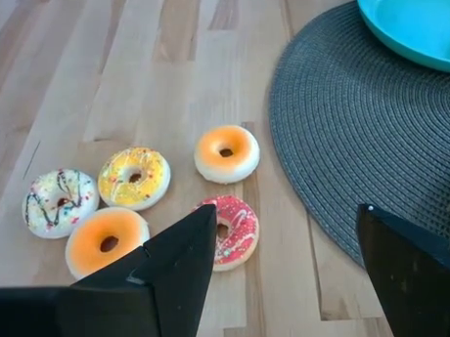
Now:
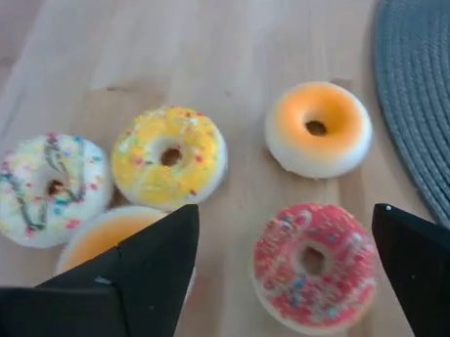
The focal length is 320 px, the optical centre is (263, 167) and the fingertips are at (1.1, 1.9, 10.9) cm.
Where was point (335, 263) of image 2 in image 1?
[231, 228]
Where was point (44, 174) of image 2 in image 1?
[56, 194]
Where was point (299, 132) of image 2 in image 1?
[214, 156]
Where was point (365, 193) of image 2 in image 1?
[259, 190]
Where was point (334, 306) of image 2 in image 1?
[227, 250]
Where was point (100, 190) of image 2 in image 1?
[91, 200]
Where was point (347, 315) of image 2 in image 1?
[236, 254]
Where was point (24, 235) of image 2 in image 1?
[46, 229]
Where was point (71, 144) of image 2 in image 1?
[72, 174]
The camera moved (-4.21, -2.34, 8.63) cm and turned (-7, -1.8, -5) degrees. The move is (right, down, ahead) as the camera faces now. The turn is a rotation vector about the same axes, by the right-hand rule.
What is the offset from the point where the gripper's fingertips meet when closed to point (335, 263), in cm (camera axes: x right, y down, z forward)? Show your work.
In image 1: (231, 228)
Lens distortion: small
Without the rotation = (231, 228) rotated by (7, 1.8, 5) degrees = (238, 186)
Shift in x = 238 - 335 = -97 px
Pixels from centre = 238 - 263 = -25 px
Depth = (focal length · move right - pixels from centre · move ahead) / shift = (320 · (-4.21) - (-25) · 8.63) / (-97) = (-1347.2 - (-215.75)) / (-97) = -1131.45 / (-97) = 11.7 cm
Right of the camera = (x - centre x) · depth / focal length = (335 - 263) · 11.7 / 320 = 2.6 cm
Down from the camera = (y - centre y) · depth / focal length = (263 - 167) · 11.7 / 320 = 3.5 cm
From the fingertips = (right, down, depth) - fingertips = (2.6, 3.5, 11.7) - (1.1, 1.9, 10.9) = (1.5, 1.6, 0.8) cm
Between the fingers? maybe
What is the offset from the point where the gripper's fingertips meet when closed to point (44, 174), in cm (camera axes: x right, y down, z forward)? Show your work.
In image 1: (56, 194)
Lens distortion: small
Without the rotation = (56, 194) rotated by (7, 1.8, 5) degrees = (70, 137)
Shift in y = 137 - 174 = -37 px
Pixels from centre = 137 - 167 = -30 px
Depth = (focal length · move down - pixels from centre · move ahead) / shift = (320 · (-2.34) - (-30) · 8.63) / (-37) = (-748.8 - (-258.9)) / (-37) = -489.9 / (-37) = 13.2 cm
Right of the camera = (x - centre x) · depth / focal length = (44 - 263) · 13.2 / 320 = -9.0 cm
Down from the camera = (y - centre y) · depth / focal length = (174 - 167) · 13.2 / 320 = 0.3 cm
From the fingertips = (right, down, depth) - fingertips = (-9.0, 0.3, 13.2) - (1.1, 1.9, 10.9) = (-10.1, -1.6, 2.3) cm
Between the fingers? no
